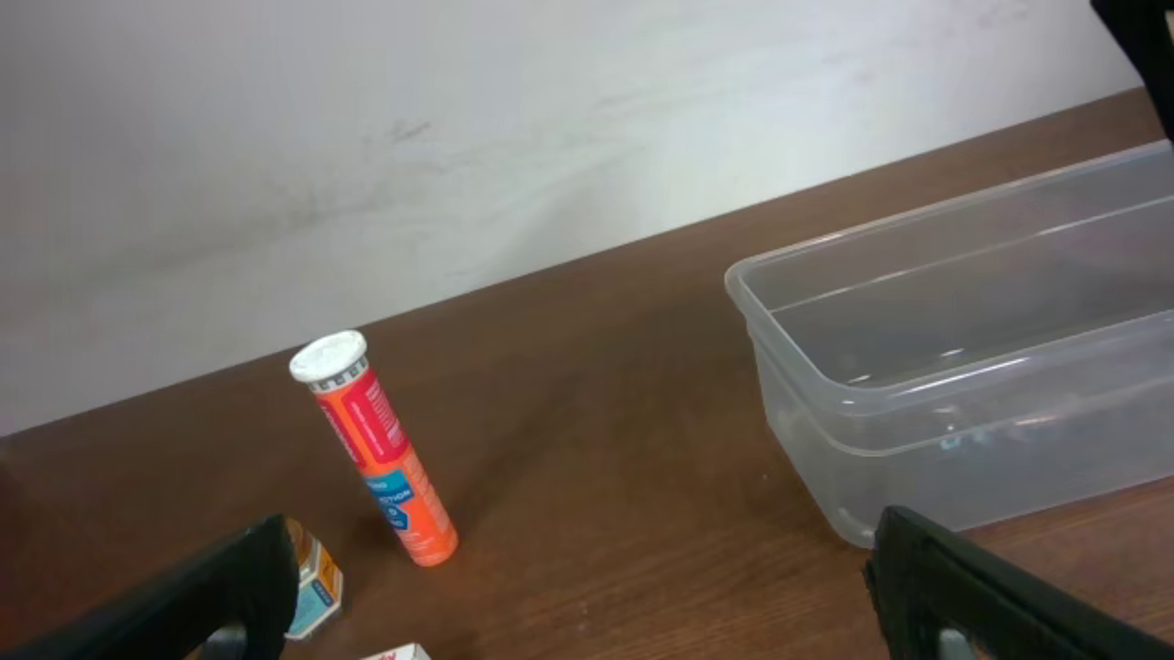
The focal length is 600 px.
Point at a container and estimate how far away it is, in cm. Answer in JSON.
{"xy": [960, 323], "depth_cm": 34.7}
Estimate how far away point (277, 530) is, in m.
0.091
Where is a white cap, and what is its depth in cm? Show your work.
Pixel: (332, 351)
Opposite edges: (291, 369), (366, 344)
Size in pixels = sqrt((366 - 291)^2 + (369 - 344)^2) = 79 px
True size: about 3.4 cm
Distance = focal length * true size / size in pixels = 600 * 3.4 / 79 = 25.8 cm
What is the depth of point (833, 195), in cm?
60.8
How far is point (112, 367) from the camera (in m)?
0.610
